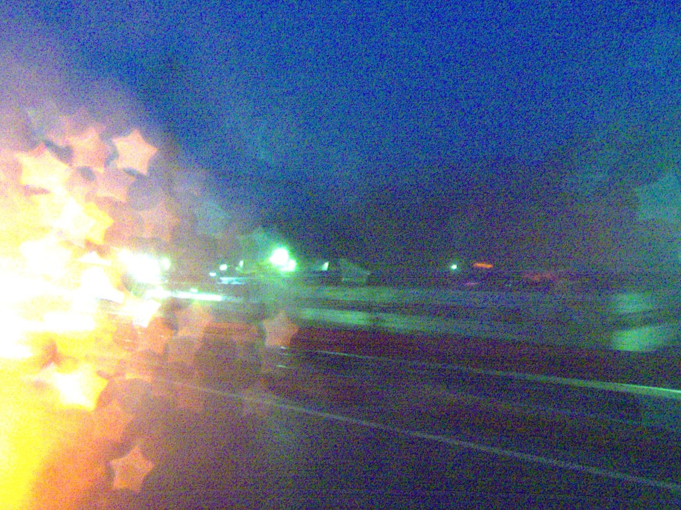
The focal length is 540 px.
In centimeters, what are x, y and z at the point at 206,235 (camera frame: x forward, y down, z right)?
(3918, -138, -983)

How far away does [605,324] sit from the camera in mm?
33155

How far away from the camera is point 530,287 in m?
42.9

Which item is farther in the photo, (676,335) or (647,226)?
(676,335)

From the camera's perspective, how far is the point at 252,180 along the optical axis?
22.7m

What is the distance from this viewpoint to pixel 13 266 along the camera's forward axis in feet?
217

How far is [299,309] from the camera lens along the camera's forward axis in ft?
185

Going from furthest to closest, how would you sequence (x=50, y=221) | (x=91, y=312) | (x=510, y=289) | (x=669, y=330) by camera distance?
(x=50, y=221) > (x=510, y=289) > (x=669, y=330) > (x=91, y=312)

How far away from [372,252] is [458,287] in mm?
19404

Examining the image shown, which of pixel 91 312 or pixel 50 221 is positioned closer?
pixel 91 312

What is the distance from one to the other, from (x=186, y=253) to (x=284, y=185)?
17.5m

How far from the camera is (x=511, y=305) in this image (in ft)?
127

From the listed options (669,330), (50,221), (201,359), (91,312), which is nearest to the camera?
(91,312)

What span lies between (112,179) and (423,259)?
2578 cm

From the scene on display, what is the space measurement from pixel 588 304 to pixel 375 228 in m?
14.9

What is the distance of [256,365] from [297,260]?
29.0m

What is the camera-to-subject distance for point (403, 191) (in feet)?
93.4

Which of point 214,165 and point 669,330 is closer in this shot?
point 214,165

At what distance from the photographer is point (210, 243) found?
39.3 meters

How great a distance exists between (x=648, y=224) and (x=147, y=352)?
18510mm

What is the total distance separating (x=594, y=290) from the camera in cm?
3903

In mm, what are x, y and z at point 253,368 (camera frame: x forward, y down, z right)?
(22236, 4598, -3622)

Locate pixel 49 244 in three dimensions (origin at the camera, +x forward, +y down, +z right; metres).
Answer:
(60.07, -1.14, -33.38)
